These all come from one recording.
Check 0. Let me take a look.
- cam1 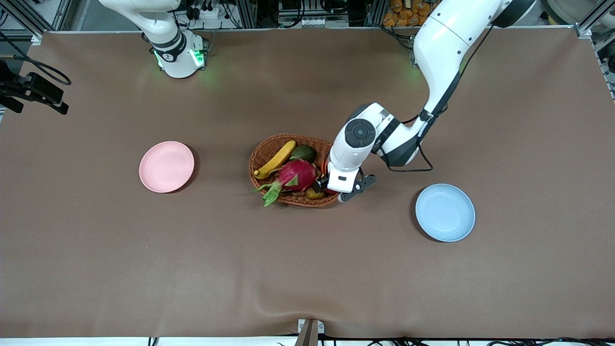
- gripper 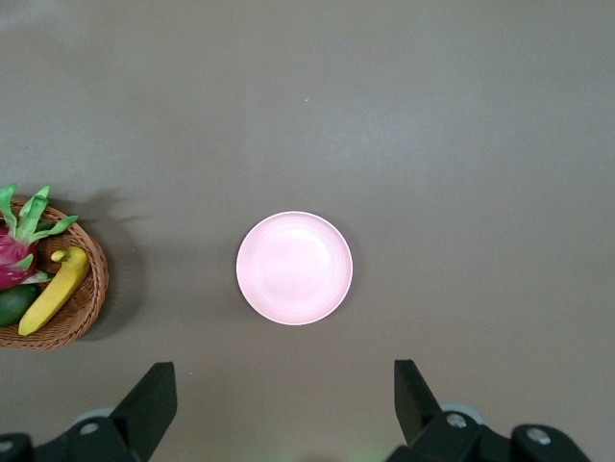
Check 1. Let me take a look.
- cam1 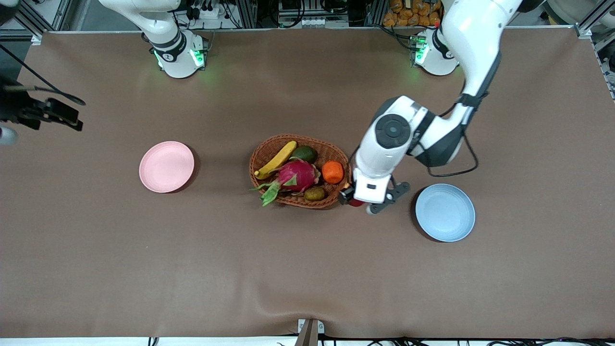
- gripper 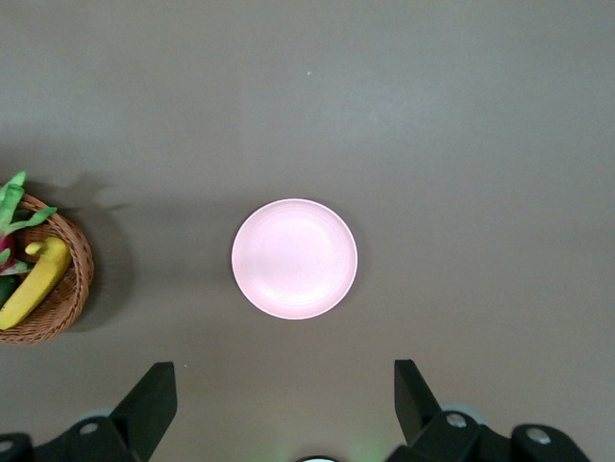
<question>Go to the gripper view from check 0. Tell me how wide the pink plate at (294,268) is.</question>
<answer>I'd put it at 0.201 metres.</answer>
